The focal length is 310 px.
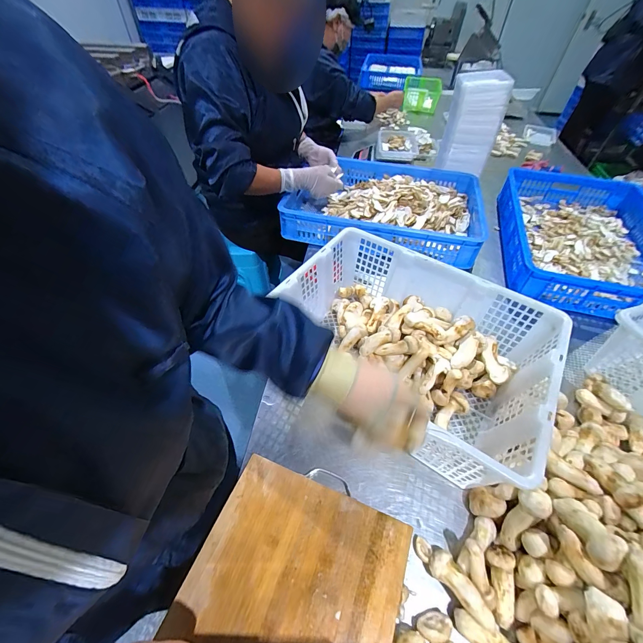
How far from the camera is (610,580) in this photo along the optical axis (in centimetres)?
36.5

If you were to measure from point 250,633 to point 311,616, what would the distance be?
0.078 meters

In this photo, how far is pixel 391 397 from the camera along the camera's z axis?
350 millimetres

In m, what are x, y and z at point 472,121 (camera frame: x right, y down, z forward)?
(0.477, -0.634, 0.966)

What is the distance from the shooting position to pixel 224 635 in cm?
38.5

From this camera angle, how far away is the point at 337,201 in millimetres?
1075

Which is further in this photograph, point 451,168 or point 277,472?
point 451,168

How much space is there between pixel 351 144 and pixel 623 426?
148.4 centimetres

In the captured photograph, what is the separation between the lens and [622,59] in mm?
1635

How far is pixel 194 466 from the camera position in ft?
1.192

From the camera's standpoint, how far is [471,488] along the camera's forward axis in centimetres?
50.1

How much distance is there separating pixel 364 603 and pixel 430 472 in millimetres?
213

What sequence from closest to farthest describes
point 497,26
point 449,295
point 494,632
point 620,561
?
point 620,561, point 494,632, point 449,295, point 497,26

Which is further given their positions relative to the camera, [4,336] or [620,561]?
[620,561]

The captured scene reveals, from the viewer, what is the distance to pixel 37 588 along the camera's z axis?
0.152 meters

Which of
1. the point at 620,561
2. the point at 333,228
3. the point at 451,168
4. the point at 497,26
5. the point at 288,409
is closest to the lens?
the point at 620,561

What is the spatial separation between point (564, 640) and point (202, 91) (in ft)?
3.892

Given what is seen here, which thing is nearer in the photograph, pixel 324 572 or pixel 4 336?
pixel 4 336

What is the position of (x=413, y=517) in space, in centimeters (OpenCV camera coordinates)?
(14.7, 31.4, 48.9)

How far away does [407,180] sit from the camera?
1015 mm

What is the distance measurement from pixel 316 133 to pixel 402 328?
1.451 metres

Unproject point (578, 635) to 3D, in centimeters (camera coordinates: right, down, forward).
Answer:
(29.4, 36.0, 34.9)

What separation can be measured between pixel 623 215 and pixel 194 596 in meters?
1.430
